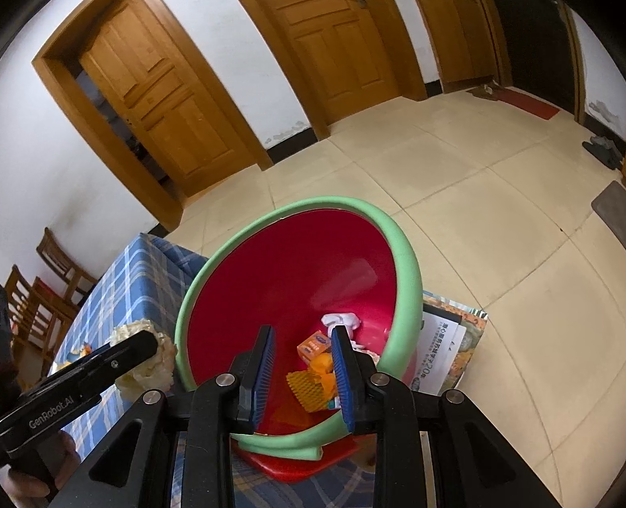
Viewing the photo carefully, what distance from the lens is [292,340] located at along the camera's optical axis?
39.7cm

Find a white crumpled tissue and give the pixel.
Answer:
[340,321]

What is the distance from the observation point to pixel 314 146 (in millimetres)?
1595

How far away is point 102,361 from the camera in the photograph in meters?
0.09

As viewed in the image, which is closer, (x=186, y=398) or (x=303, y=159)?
(x=186, y=398)

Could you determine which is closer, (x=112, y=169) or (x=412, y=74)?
(x=112, y=169)

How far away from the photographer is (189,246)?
1.45 m

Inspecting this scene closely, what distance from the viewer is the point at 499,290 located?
57.8cm

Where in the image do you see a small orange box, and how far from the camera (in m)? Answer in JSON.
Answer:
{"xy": [313, 343], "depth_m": 0.382}

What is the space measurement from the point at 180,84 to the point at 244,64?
52.4 centimetres

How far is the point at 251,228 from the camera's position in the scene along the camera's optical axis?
0.29 meters

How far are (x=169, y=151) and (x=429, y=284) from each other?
201.9cm

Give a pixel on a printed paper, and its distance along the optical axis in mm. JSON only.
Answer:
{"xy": [444, 347], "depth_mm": 325}

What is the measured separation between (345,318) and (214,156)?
5.918 ft

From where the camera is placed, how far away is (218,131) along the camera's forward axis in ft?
5.18

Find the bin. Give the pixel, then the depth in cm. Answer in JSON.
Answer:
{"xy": [295, 275], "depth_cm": 34.3}

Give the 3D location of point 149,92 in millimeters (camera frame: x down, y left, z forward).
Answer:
(-1225, 1188, 1250)

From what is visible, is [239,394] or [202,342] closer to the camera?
[239,394]

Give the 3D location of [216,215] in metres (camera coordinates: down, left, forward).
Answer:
(-0.262, 0.628, 1.538)

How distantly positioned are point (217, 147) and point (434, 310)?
1.85m

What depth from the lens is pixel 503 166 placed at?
846 millimetres
